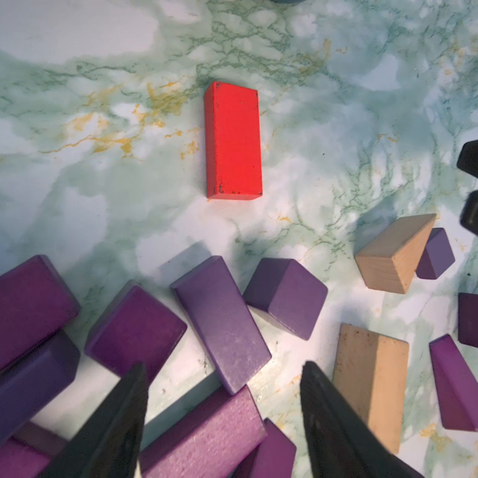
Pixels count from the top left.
A sideways reach starts at the purple bar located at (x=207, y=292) and ends at the brick located at (x=284, y=291). Which image direction is that, left or right? Answer: right
Turning the picture a quarter turn clockwise, is the brick located at (x=284, y=291) then below or above the purple bar? Answer: below
